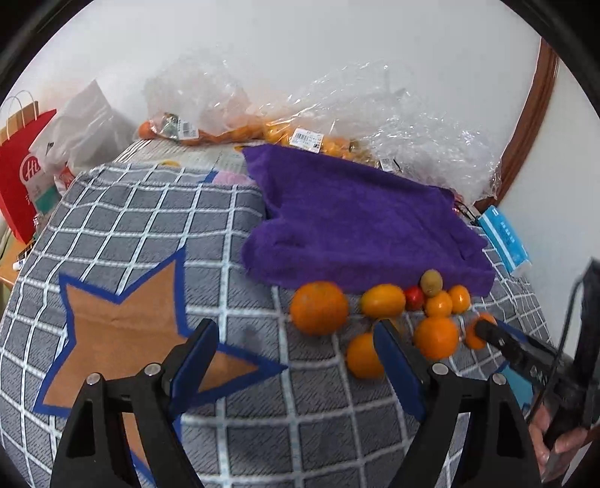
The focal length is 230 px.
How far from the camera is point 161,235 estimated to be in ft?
0.617

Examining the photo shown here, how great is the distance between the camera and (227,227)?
0.208m

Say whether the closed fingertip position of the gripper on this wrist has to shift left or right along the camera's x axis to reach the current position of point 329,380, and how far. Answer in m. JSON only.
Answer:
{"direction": "right", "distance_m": 0.023}

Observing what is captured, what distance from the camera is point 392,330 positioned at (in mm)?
97

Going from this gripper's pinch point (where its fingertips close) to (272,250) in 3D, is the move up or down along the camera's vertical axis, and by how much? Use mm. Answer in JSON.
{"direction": "up", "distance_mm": 42}

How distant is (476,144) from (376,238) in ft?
0.928

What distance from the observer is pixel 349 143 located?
15.90 inches

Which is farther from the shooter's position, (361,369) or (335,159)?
(335,159)

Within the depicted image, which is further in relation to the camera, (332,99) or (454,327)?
(332,99)

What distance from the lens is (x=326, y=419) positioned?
0.394ft

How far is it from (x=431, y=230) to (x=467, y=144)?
0.564 ft

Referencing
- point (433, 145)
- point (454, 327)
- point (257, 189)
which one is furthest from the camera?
point (433, 145)

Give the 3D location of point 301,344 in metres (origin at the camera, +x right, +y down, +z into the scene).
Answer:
(0.004, 0.059, 0.156)

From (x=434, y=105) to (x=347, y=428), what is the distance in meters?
0.632

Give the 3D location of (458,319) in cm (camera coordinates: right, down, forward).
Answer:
(18.8, 6.8, 21.3)

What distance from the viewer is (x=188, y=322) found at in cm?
14.4

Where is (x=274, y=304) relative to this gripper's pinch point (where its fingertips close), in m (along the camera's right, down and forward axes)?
(-0.016, -0.002, 0.043)

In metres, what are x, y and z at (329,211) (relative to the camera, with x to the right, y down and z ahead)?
(0.039, -0.058, 0.271)

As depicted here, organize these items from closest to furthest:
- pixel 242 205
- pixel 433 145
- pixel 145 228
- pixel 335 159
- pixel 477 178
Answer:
pixel 145 228 < pixel 242 205 < pixel 335 159 < pixel 433 145 < pixel 477 178

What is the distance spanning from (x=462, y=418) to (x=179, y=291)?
0.266 m

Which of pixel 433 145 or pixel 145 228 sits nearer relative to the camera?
pixel 145 228

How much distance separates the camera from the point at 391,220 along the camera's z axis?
0.299 m

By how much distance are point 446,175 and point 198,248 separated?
46.9 cm

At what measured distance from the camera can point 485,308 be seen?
0.241m

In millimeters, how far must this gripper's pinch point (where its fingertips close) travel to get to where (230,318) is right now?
53

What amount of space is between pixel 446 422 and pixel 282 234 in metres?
0.154

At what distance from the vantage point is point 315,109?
0.360 meters
